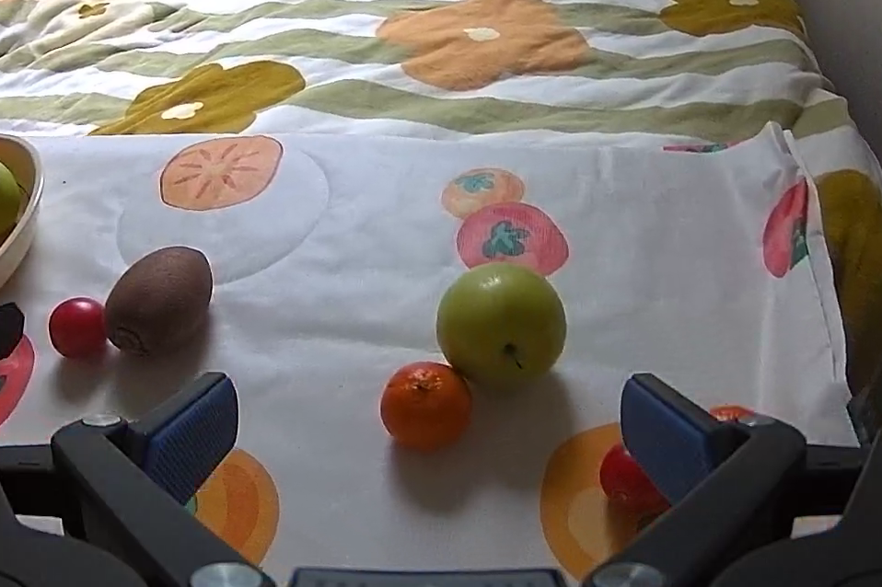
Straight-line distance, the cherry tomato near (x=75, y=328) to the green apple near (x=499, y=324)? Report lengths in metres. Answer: About 0.206 m.
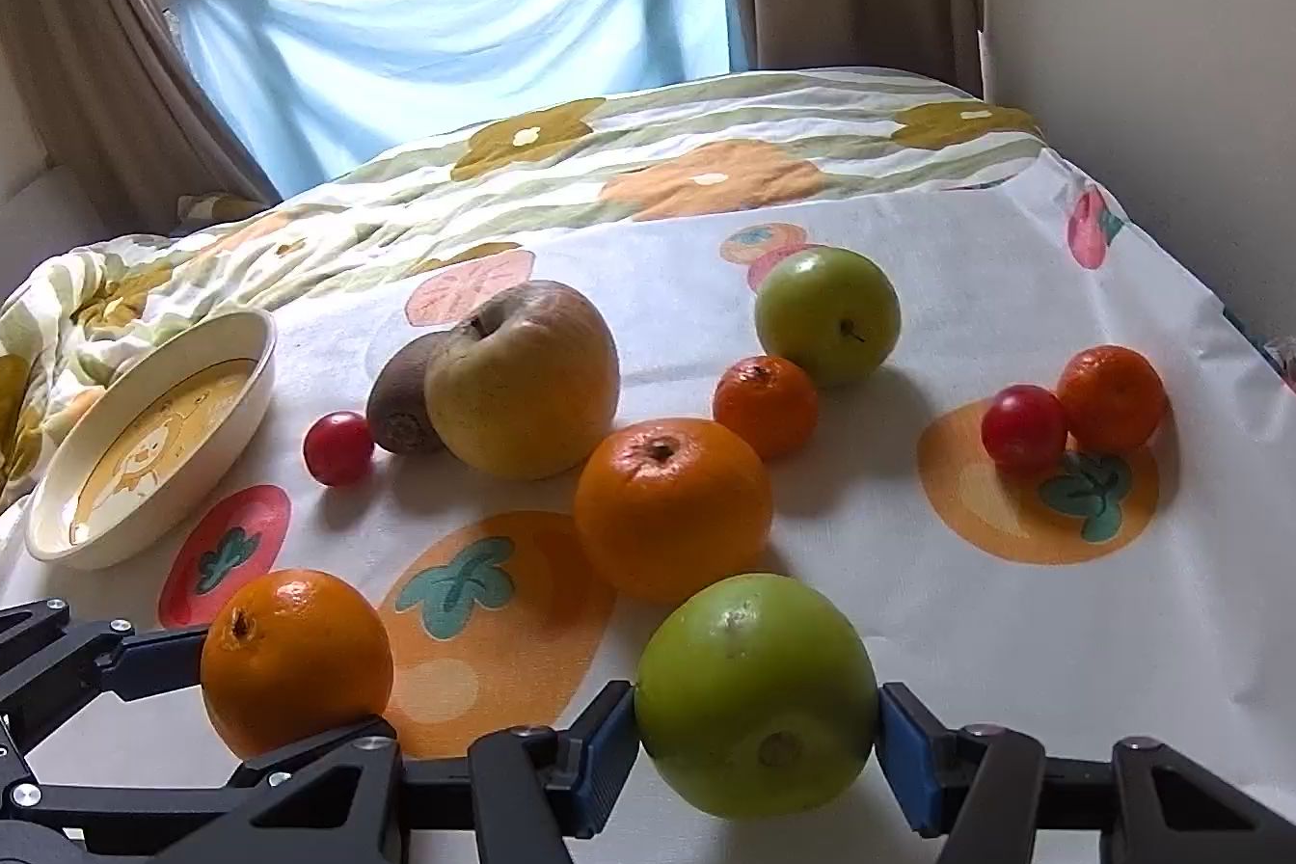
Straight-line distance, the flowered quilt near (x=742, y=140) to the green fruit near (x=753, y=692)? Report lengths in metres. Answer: About 1.003 m.
